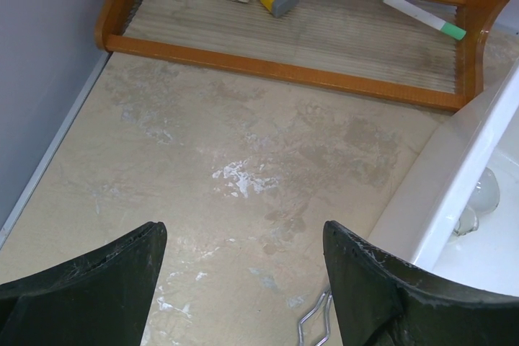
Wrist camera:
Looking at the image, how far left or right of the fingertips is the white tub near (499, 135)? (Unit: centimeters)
16.9cm to the right
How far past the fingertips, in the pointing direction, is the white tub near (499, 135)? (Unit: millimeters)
76mm
